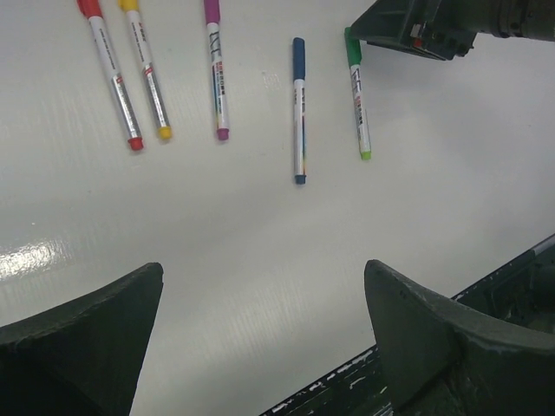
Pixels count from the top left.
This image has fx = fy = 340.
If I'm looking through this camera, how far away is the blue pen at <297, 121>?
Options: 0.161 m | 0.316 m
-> 0.316 m
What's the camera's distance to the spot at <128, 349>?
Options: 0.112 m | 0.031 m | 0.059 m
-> 0.112 m
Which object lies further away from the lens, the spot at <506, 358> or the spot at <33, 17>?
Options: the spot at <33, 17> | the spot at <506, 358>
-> the spot at <33, 17>
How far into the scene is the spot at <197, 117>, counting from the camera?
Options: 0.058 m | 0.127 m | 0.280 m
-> 0.280 m
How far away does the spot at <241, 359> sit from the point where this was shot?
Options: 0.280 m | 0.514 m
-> 0.280 m
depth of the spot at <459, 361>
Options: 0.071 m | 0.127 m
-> 0.071 m
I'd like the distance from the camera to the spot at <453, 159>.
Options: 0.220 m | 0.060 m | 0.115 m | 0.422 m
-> 0.422 m
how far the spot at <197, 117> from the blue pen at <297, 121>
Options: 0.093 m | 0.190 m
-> 0.093 m
